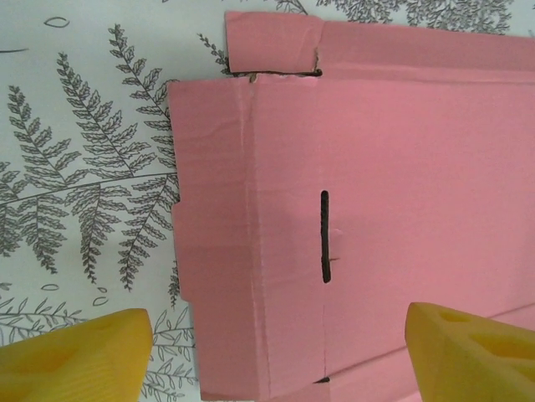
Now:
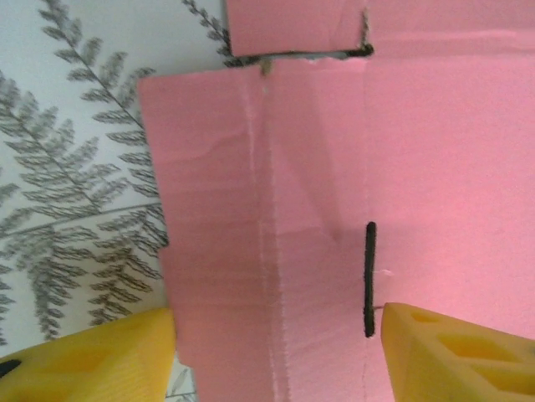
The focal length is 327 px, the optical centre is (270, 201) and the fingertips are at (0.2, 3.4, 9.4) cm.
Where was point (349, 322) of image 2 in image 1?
[311, 267]
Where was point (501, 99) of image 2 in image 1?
[412, 113]
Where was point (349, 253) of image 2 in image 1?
[309, 212]
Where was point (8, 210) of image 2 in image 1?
[72, 170]
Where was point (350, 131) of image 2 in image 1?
[309, 126]
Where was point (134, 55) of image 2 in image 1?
[166, 70]
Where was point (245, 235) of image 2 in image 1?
[235, 192]
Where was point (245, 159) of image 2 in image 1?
[237, 137]
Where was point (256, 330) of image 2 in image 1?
[241, 265]
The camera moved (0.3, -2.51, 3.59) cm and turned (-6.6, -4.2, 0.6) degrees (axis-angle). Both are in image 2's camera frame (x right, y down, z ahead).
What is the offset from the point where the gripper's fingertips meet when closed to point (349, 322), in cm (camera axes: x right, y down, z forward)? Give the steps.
Same point in image 1: (311, 267)
Lens distortion: small
Corrected for the turn = (311, 267) rotated by (6.6, 4.2, -0.6) degrees = (335, 229)
Disparity in y = 229 − 322 = -93 px
Pixels from centre = 229 − 201 = 28 px
Depth = (focal length × move down − pixels from centre × move ahead) / disparity = (327 × (-2.51) − 28 × 3.59) / (-93) = (-820.77 − 100.52) / (-93) = -921.29 / (-93) = 9.9 cm
Right of the camera = (x − centre x) × depth / focal length = (349 − 270) × 9.9 / 327 = 2.4 cm
Down from the camera = (y − centre y) × depth / focal length = (322 − 201) × 9.9 / 327 = 3.7 cm
From the fingertips = (right, down, depth) − fingertips = (2.4, 3.7, 9.9) − (0.2, 3.4, 9.4) = (2.2, 0.3, 0.5) cm
Between the fingers? maybe
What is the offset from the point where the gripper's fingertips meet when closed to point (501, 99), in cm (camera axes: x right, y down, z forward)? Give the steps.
Same point in image 1: (412, 113)
Lens distortion: small
Corrected for the turn = (412, 113) rotated by (6.6, 4.2, -0.6) degrees = (447, 65)
Disparity in x = 447 − 501 = -54 px
Pixels from centre = 447 − 270 = 177 px
Depth = (focal length × move right − pixels from centre × move ahead) / disparity = (327 × 0.3 − 177 × 3.59) / (-54) = (98.1 − 635.43) / (-54) = -537.33 / (-54) = 10.0 cm
Right of the camera = (x − centre x) × depth / focal length = (501 − 270) × 10.0 / 327 = 7.1 cm
Down from the camera = (y − centre y) × depth / focal length = (99 − 201) × 10.0 / 327 = -3.1 cm
From the fingertips = (right, down, depth) − fingertips = (7.1, -3.1, 10.0) − (0.2, 3.4, 9.4) = (6.9, -6.5, 0.6) cm
Between the fingers? no
